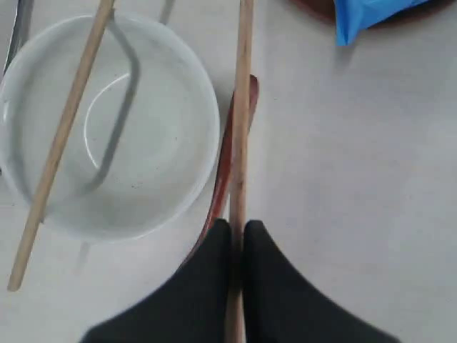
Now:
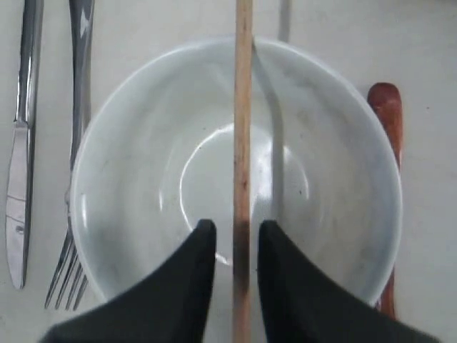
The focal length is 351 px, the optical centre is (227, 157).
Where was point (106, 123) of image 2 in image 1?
[32, 54]
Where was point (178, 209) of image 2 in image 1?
[84, 132]
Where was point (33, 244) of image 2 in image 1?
out of view
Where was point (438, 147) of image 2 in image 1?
[274, 127]
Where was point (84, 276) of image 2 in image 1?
[0, 169]
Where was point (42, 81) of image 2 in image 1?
out of view
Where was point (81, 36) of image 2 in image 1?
out of view
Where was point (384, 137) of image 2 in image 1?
[217, 110]
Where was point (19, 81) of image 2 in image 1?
out of view
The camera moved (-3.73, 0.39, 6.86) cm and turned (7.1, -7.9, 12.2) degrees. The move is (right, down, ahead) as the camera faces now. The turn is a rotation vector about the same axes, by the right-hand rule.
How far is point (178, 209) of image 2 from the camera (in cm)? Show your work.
In image 1: (84, 132)
Lens distortion: small
Corrected for the turn = (84, 132) rotated by (-7.1, 7.9, -12.2) degrees = (140, 200)
Shift in x = 140 - 178 = -38 px
Pixels from centre = 140 - 227 = -87 px
Depth = (focal length · move right - pixels from centre · move ahead) / shift = (351 · (-3.73) - (-87) · 6.86) / (-38) = (-1309.23 - (-596.82)) / (-38) = -712.41 / (-38) = 18.7 cm
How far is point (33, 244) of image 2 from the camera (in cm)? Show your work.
In image 1: out of view, so can't triangulate
Depth by eye ≈ 21.8 cm
